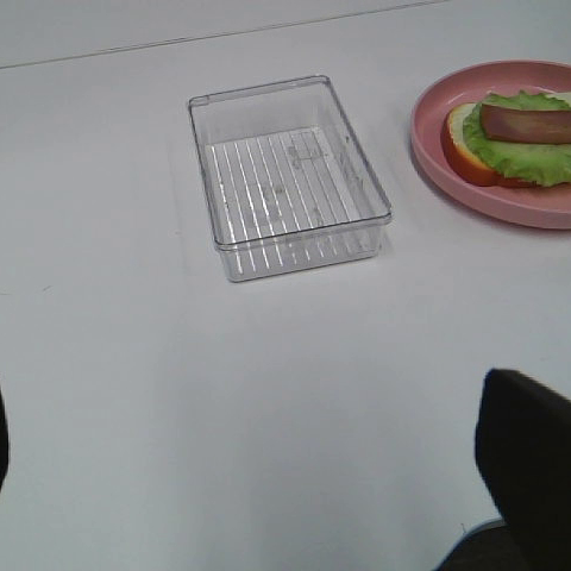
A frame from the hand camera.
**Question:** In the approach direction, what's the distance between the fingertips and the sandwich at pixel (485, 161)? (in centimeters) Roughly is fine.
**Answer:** In the gripper's forward direction, the gap from the tips to the sandwich at pixel (485, 161) measures 38 centimeters.

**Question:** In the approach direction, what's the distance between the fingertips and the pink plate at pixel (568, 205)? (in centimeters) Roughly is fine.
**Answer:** In the gripper's forward direction, the gap from the tips to the pink plate at pixel (568, 205) measures 36 centimeters.

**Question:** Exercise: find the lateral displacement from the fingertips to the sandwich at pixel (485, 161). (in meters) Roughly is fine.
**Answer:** Laterally, the sandwich at pixel (485, 161) lies away from the gripper tips by 0.21 meters right.

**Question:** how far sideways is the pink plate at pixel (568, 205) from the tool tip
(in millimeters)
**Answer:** Relative to the jaws, the side-to-side position of the pink plate at pixel (568, 205) is 267 millimeters right.

